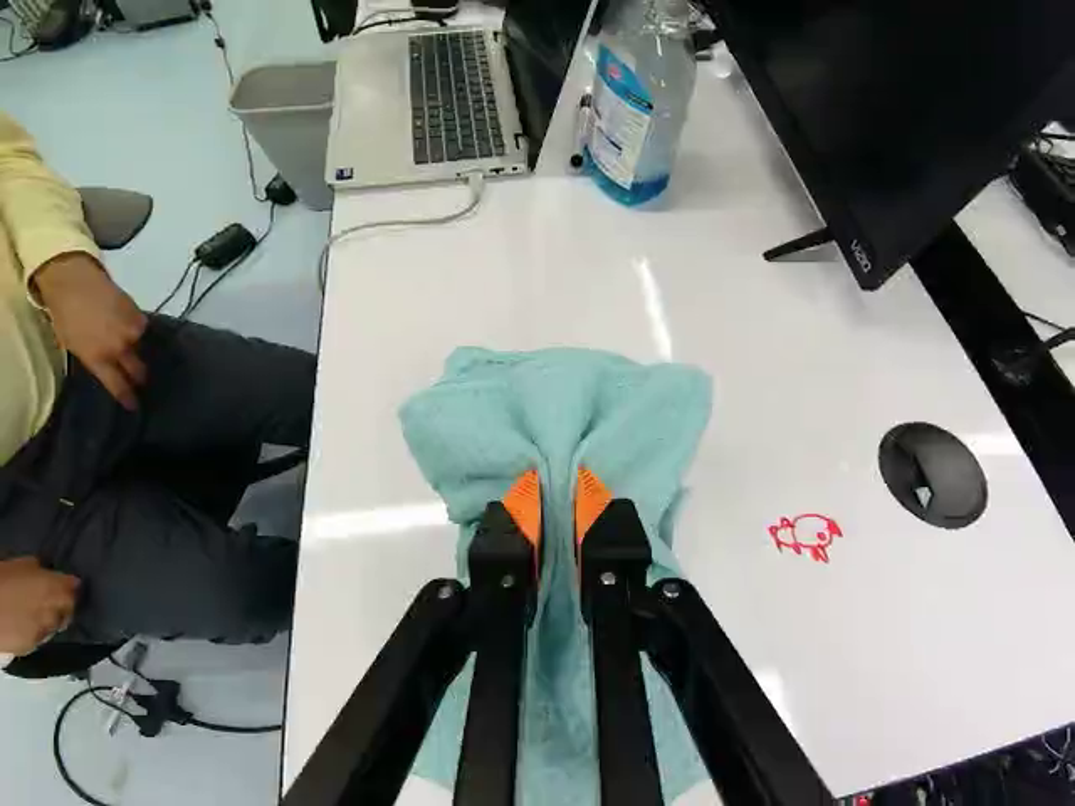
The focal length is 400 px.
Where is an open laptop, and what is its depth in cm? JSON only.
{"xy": [450, 98], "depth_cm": 49.1}
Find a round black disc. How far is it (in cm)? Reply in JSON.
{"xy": [931, 476], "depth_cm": 32.2}
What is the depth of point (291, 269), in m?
1.387
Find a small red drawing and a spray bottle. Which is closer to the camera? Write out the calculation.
Small red drawing: pixel (807, 538), depth ≈ 30.1 cm
Spray bottle: pixel (637, 101), depth ≈ 35.3 cm
Compare the depths: 30.1 < 35.3
Closer: small red drawing
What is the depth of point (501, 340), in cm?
36.6
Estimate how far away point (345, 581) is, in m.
0.280
